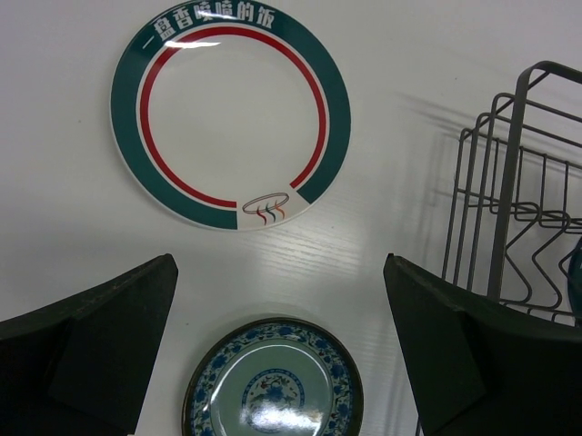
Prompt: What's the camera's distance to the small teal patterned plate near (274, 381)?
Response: 30.1 cm

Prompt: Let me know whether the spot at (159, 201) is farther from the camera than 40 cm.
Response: nope

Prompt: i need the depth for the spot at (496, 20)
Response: 39.2 cm

